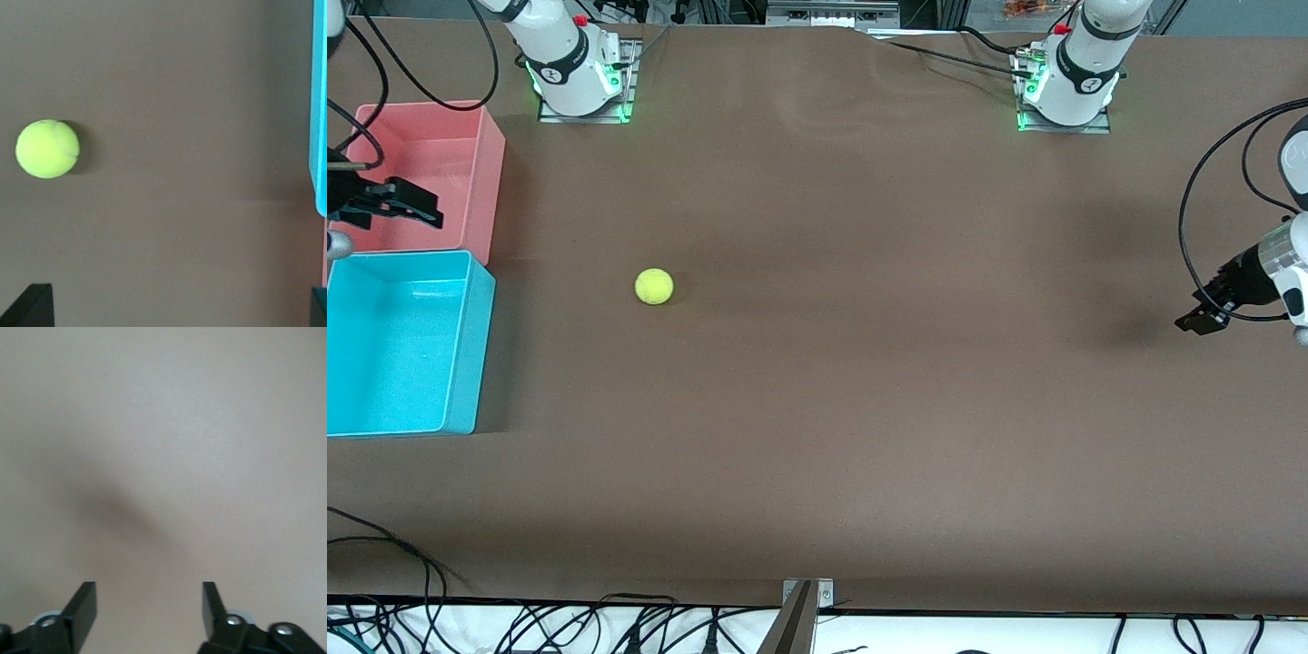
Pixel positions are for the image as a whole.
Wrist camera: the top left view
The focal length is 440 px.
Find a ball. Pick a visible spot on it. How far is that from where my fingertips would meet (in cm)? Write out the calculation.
Where the fingertips would meet: pixel (185, 296), depth ≈ 16.4 cm
Ball: pixel (47, 147), depth ≈ 48.2 cm
Forward = object depth − fingertip depth = 48.2 − 16.4 = 31.8 cm
Right of the fingertips ≈ -17.2 cm
Down from the fingertips ≈ -4.9 cm
Total distance = √(forward² + right² + down²) = √(31.8² + (-17.2)² + (-4.9)²) = 36.5 cm
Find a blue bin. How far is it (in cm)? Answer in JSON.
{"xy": [320, 33], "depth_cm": 40.6}
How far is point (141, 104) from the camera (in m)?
0.512
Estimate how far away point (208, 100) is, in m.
0.507
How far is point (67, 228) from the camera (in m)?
0.559
